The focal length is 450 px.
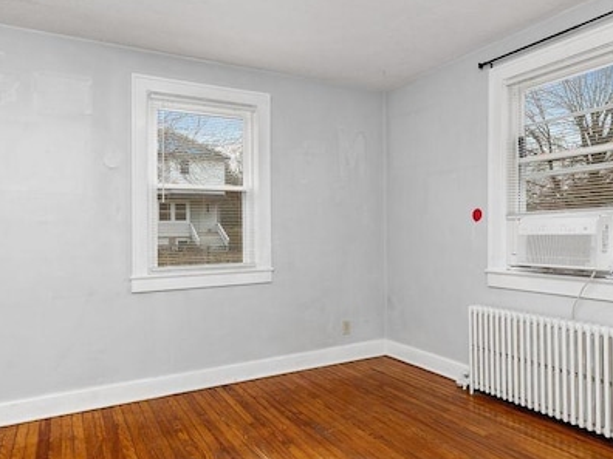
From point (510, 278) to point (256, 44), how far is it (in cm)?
259

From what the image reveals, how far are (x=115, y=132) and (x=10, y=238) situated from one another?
104 cm

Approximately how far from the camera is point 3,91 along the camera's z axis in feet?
9.78

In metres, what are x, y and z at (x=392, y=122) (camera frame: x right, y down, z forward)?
(0.86, -1.07, 4.58)

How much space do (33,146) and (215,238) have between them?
1.51m

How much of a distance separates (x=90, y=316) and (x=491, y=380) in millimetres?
2995

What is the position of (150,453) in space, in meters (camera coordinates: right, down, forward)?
(-0.90, 1.30, 2.56)

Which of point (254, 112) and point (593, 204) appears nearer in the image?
point (593, 204)

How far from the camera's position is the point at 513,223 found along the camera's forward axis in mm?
3455

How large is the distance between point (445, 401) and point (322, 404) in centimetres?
91

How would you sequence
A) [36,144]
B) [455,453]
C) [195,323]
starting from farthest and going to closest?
1. [195,323]
2. [36,144]
3. [455,453]

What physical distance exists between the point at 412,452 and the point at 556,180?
6.80 ft

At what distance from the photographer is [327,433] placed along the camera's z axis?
2.84m

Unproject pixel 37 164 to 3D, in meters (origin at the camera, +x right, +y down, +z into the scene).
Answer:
(-1.87, -0.45, 3.08)

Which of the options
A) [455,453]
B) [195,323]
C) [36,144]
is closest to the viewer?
[455,453]

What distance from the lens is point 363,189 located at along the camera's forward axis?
179 inches

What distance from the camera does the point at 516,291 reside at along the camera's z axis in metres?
3.37

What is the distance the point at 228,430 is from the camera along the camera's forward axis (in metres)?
2.88

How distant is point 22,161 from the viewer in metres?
3.03

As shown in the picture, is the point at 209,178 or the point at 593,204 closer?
the point at 593,204

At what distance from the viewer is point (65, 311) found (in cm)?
317

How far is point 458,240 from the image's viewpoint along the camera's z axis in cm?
385

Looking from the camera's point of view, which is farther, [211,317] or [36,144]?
[211,317]
